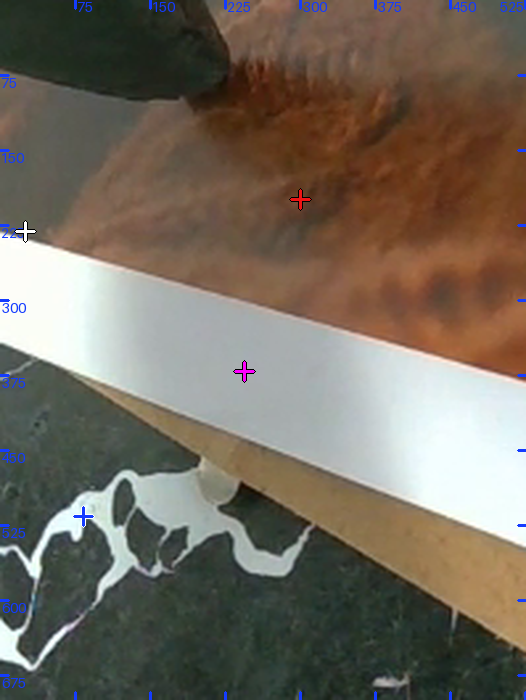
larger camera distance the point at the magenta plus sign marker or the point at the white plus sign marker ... The point at the white plus sign marker.
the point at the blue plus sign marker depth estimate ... 17 cm.
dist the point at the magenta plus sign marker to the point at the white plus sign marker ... 5 cm.
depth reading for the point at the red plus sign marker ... 14 cm.
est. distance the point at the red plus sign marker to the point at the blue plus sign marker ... 6 cm.
